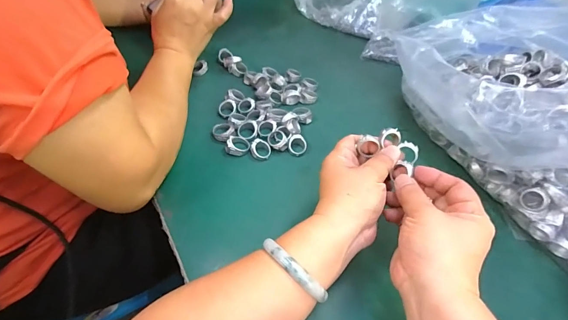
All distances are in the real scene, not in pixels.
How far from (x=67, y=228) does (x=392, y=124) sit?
1.499ft

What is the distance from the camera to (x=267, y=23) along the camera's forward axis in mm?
630

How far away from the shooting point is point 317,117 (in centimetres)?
49.8

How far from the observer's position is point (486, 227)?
27.3cm

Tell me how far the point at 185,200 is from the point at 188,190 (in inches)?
0.54

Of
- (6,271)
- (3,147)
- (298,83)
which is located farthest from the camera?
(298,83)

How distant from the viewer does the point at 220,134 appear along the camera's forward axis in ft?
1.392

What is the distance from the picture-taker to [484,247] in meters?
0.265

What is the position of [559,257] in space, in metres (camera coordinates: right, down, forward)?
(0.289, 0.102, 0.379)

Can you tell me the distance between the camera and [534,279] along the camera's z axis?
366mm

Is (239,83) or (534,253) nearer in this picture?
(534,253)

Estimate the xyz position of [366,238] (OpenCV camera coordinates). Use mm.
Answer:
(70, 67, 298)

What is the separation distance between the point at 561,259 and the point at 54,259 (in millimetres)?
575

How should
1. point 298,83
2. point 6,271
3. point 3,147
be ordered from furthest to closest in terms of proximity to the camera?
point 298,83
point 6,271
point 3,147

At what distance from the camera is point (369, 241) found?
302 mm

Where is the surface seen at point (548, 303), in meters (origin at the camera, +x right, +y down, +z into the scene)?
(0.257, 0.140, 0.351)

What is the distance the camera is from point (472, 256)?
0.255 metres

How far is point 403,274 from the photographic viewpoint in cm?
26.6

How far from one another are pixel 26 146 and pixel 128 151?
0.078 metres

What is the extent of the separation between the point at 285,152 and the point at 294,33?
0.989 feet

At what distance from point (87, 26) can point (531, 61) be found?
478mm

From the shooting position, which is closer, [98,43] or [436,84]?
[98,43]

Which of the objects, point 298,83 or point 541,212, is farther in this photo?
point 298,83
